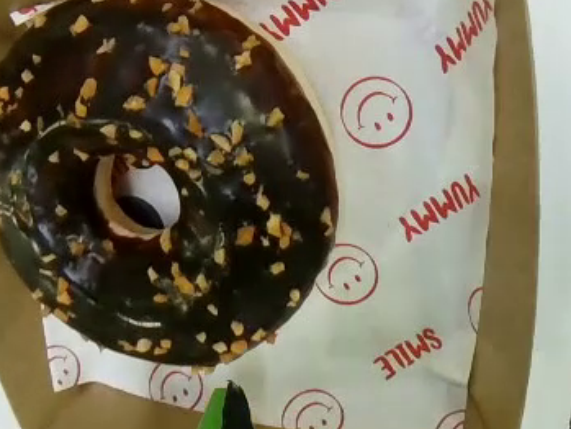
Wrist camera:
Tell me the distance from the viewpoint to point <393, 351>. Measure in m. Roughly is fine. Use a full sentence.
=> Measured from the camera, point <393, 351> is 0.16 m away.
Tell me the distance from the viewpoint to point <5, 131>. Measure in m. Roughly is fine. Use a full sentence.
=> Measured from the camera, point <5, 131> is 0.13 m away.
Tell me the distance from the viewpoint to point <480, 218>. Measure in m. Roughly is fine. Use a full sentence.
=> Measured from the camera, point <480, 218> is 0.14 m away.
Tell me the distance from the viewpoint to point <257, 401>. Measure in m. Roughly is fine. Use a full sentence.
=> Measured from the camera, point <257, 401> is 0.18 m away.
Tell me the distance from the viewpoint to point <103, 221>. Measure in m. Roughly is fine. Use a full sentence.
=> Measured from the camera, point <103, 221> is 0.14 m away.
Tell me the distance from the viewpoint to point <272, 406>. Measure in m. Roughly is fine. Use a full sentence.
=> Measured from the camera, point <272, 406> is 0.17 m away.
